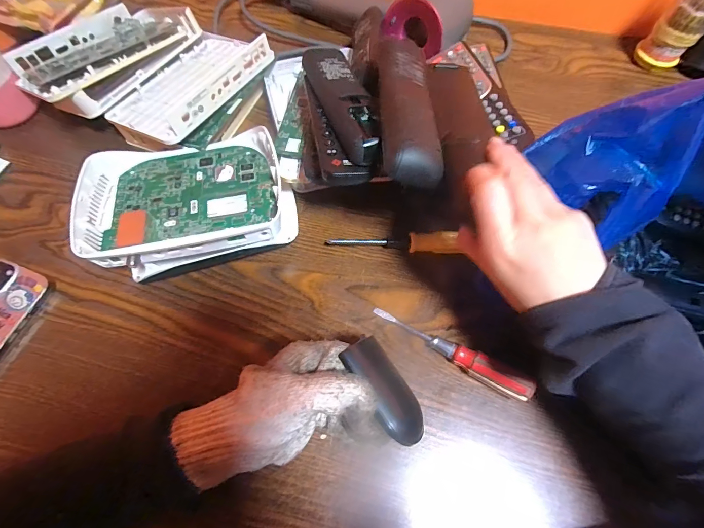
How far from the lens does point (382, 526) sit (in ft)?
0.813

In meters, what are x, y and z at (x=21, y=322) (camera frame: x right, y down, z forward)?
(-0.313, 0.056, 0.310)

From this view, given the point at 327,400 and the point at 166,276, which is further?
the point at 166,276

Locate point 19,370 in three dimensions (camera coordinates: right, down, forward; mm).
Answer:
(-304, 98, 297)

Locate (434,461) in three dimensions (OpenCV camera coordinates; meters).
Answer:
(0.066, 0.160, 0.267)

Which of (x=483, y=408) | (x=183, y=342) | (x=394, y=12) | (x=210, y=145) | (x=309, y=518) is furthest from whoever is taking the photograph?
(x=394, y=12)

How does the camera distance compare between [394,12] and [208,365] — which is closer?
[208,365]

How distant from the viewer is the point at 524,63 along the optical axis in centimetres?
45.6

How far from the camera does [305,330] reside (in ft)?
1.024

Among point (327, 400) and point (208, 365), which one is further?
point (208, 365)

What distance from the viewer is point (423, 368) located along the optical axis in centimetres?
29.7

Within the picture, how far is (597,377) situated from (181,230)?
1.115ft

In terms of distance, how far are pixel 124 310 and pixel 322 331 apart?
0.635 ft

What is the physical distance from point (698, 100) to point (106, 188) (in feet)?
1.450

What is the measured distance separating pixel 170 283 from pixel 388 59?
0.286m

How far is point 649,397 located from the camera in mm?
186

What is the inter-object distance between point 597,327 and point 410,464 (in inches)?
6.71

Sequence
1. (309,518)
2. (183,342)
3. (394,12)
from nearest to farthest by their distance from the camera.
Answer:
(309,518) < (183,342) < (394,12)

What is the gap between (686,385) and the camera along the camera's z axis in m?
0.179

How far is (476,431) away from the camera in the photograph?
10.89 inches

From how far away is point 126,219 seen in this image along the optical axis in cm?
31.1

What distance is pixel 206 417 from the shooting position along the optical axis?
0.220 metres

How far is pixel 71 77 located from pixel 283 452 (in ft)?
1.355
